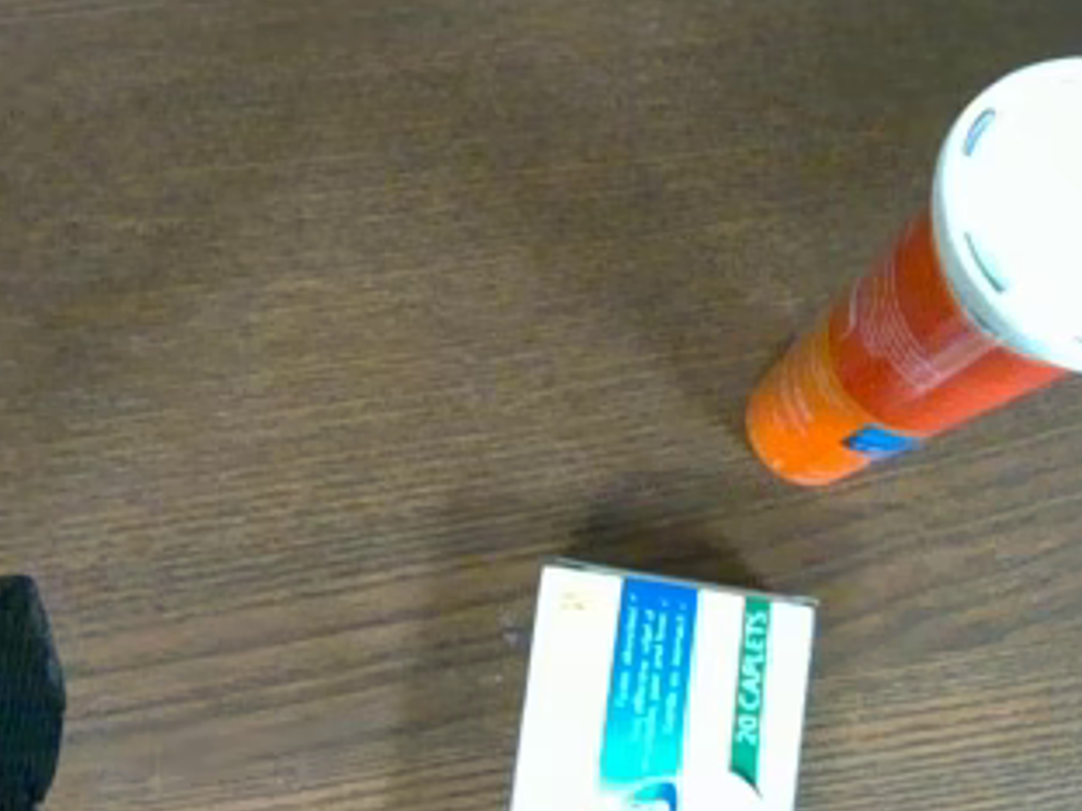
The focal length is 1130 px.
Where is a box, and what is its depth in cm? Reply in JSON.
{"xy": [671, 705], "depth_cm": 19.9}
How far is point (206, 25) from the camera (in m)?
0.27
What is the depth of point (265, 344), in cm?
24.5
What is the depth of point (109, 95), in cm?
26.2
